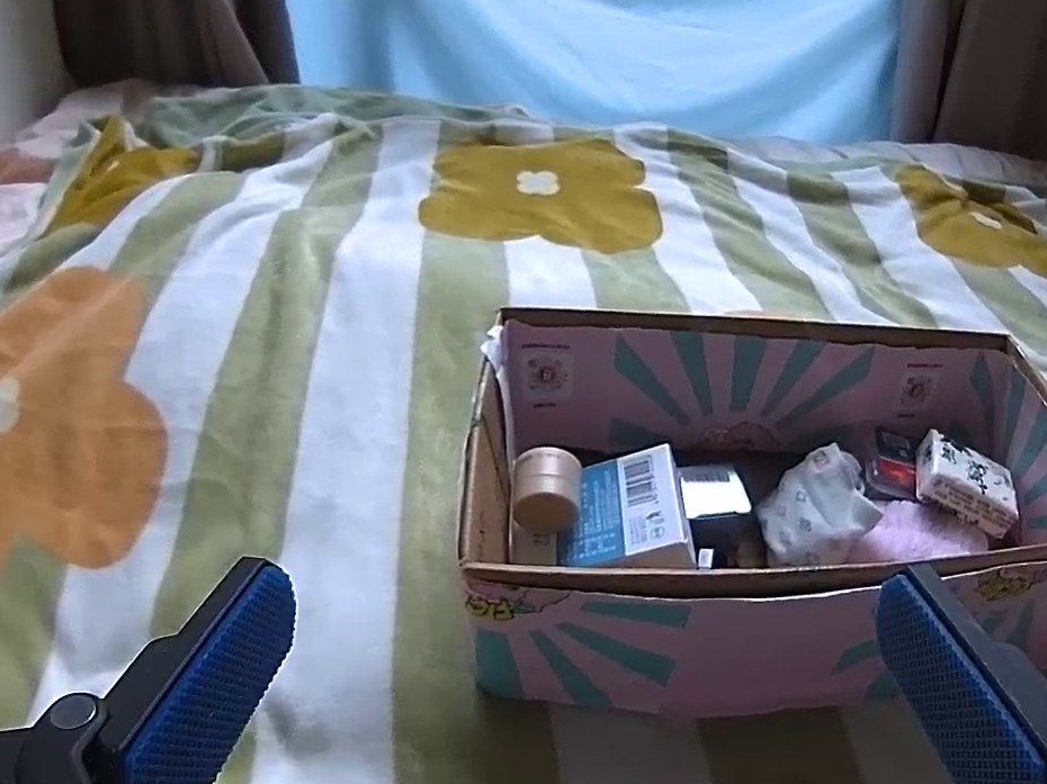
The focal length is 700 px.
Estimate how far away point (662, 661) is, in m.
0.266
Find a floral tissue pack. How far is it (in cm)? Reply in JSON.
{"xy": [967, 478], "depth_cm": 34.0}
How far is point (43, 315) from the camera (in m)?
0.359
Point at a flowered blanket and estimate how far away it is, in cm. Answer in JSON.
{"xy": [318, 380], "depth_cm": 39.4}
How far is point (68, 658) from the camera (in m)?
0.251
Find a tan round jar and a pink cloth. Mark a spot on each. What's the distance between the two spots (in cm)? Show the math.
Tan round jar: pixel (543, 487), depth ≈ 31.9 cm
Pink cloth: pixel (920, 540), depth ≈ 33.4 cm
Gap in the image plane ≈ 19.9 cm
Depth gap = 33.4 - 31.9 = 1.5 cm
Distance = √(gap in the image plane² + depth gap²) = √(19.9² + 1.5²) = 20.0 cm
